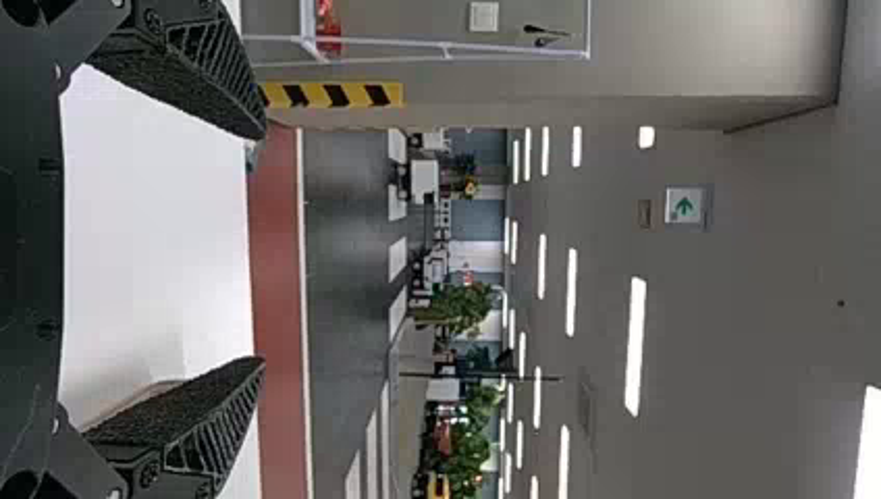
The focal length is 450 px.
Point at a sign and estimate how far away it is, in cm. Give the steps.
Pixel: (686, 198)
Edges: (665, 206), (705, 206)
Size in pixels = 705 - 665 = 40 px
True size ≈ 25.6 cm
Distance from the camera = focal length * true size / size in pixels = 450 * 25.6 / 40 = 288.0 cm
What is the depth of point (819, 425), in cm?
202.2
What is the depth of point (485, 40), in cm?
198.2
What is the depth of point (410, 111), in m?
2.229
